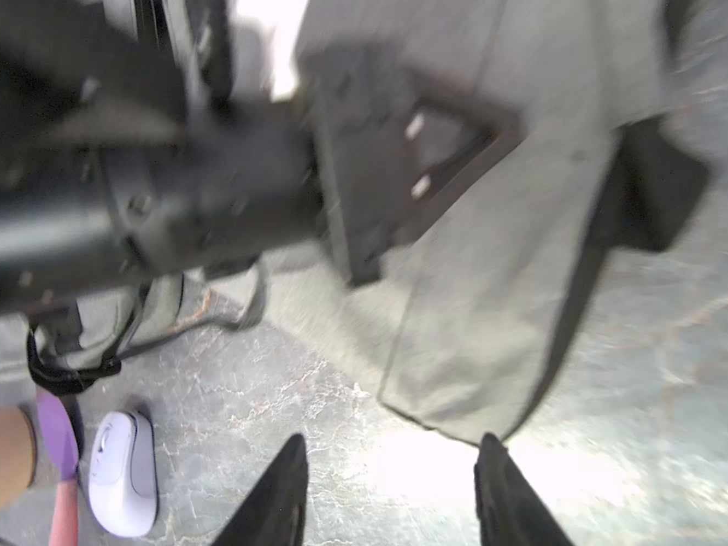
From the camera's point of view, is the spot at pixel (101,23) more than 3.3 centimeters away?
Yes.
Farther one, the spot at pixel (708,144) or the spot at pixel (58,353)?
It's the spot at pixel (58,353).
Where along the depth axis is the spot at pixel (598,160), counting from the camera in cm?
17.2 centimeters.
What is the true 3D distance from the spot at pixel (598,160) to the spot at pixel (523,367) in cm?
They're about 10.5 centimeters apart.
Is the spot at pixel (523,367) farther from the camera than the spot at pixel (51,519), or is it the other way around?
The spot at pixel (51,519), it's more distant.
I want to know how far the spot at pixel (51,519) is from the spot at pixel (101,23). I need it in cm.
Just about 60.5 centimeters.
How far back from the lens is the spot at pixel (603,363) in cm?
Maybe 18.0 centimeters.
